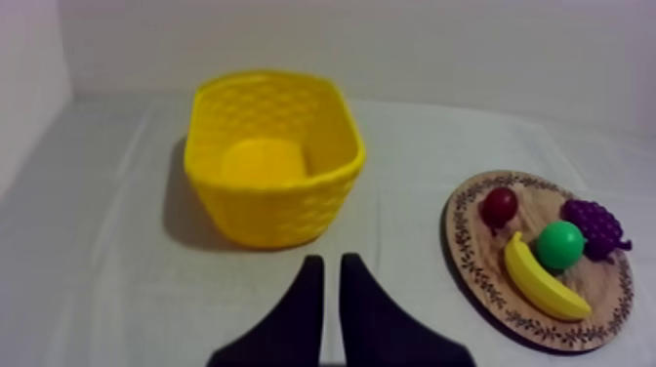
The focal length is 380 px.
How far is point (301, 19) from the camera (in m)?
0.605
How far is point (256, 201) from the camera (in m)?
0.357
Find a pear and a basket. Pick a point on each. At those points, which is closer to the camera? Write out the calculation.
Pear: at (559, 244), depth ~ 41.7 cm
Basket: at (272, 210), depth ~ 36.9 cm
Depths: 36.9 < 41.7
Closer: basket
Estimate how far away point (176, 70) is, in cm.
63.6
